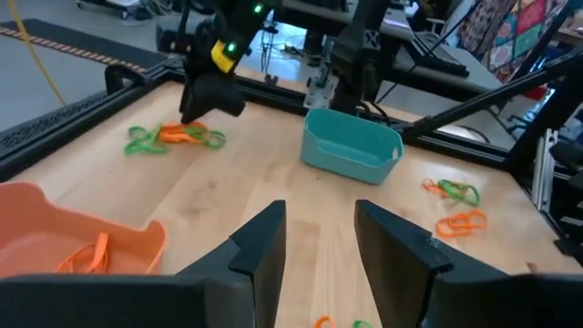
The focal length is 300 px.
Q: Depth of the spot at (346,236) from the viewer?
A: 36.0 centimeters.
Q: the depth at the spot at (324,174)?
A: 45.2 centimeters.
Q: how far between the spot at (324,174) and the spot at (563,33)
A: 424.5 centimeters.
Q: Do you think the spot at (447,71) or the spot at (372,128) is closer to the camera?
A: The spot at (372,128).
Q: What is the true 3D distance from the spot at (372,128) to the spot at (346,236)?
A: 21.0 centimeters.
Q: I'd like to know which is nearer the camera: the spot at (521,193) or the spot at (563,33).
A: The spot at (521,193).
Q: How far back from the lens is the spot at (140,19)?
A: 363.4 centimeters.
